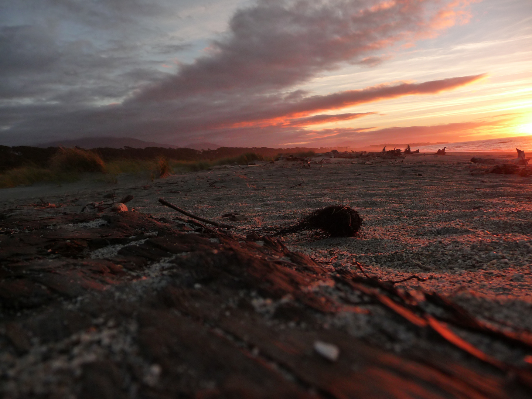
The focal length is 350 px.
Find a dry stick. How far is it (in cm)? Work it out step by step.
Pixel: (194, 216)
Edge pixels: (159, 201), (231, 228)
Size in pixels = √((231 − 159)² + (228 − 201)²) = 77 px
Real size ≈ 18.9 cm
Distance = focal length × real size ÷ size in pixels = 350 × 18.9 ÷ 77 = 85.9 cm
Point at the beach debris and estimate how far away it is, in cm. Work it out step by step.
Pixel: (326, 222)
Edge pixels: (264, 231), (361, 217)
Size in pixels = √((361 − 264)² + (231 − 217)²) = 98 px
Real size ≈ 27.5 cm
Distance = focal length × real size ÷ size in pixels = 350 × 27.5 ÷ 98 = 98.2 cm
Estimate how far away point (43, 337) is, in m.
0.417
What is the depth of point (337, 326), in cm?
41.8
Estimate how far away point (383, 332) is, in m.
0.411
